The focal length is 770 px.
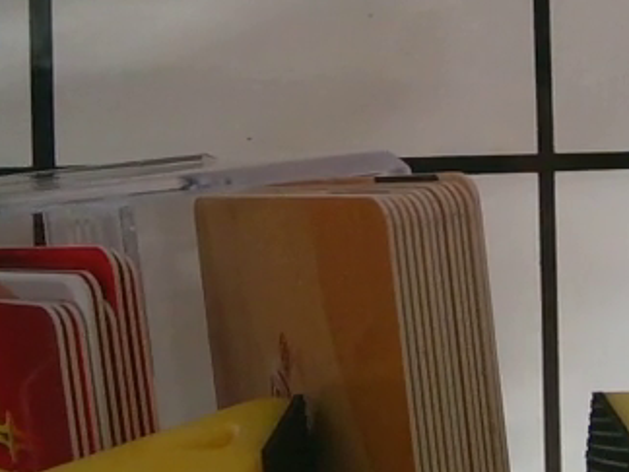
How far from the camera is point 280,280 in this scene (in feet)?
0.332

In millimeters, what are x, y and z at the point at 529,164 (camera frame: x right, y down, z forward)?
(46, -15, 160)

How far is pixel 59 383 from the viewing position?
92 millimetres

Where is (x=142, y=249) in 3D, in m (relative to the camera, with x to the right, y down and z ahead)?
(-0.032, 0.002, 0.151)

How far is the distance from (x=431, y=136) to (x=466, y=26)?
0.081 feet

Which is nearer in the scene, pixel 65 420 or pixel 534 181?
pixel 65 420

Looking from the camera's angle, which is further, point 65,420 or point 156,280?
point 156,280

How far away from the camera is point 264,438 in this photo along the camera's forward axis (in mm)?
84

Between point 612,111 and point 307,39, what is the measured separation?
0.226 ft

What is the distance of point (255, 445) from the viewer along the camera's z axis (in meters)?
0.082

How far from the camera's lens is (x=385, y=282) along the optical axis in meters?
0.077

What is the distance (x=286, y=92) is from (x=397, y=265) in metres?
0.084

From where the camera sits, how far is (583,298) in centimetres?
16.5

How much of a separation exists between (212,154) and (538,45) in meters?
0.072

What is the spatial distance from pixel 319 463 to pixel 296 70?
0.081 m

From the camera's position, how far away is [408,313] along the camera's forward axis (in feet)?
0.251

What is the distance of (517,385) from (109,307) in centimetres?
10.1

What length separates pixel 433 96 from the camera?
0.156 m

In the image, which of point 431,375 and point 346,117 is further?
point 346,117

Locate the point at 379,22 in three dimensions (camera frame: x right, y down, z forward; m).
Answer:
(0.013, -0.044, 0.154)

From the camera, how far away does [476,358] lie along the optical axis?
78mm
